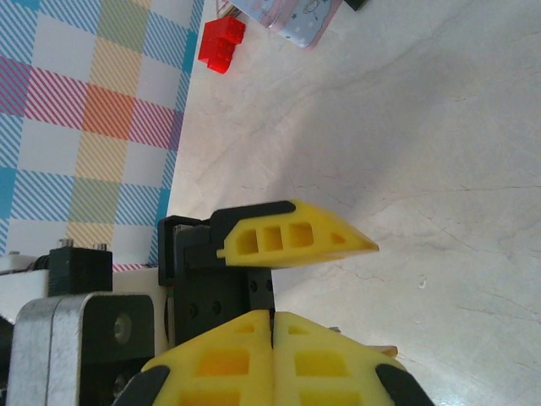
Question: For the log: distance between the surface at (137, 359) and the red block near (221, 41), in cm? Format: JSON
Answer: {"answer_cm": 52.9}

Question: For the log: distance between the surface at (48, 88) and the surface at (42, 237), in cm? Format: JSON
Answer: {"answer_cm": 26.4}

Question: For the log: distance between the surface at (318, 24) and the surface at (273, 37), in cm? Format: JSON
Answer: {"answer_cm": 10.0}

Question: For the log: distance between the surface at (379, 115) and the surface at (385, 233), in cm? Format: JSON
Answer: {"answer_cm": 12.4}

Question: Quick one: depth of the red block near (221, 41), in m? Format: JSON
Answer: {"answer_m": 0.536}

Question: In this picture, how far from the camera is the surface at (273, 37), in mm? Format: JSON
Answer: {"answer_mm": 484}

